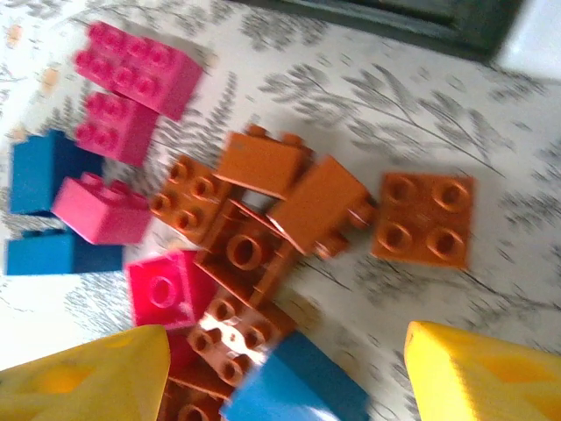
Q1. how wide the orange lego at 425,208 is (metres)? No need to be exact. Return JSON.
A1. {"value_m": 0.03}

Q2. the orange brick at 266,166, width
Answer in metres. No need to be exact. Return JSON.
A2. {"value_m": 0.02}

Q3. Where along the depth axis is the long blue lego at 51,252, counting from the camera (metres)? No need to be exact. Return JSON.
A3. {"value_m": 0.16}

Q4. What's your best estimate of how long the orange brick at 266,166 is (metres)? No need to be exact. Return JSON.
A4. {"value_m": 0.03}

Q5. The orange brick at 266,166 to the long blue lego at 51,252, how far (metres)? No need to be exact. Return JSON.
A5. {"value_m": 0.12}

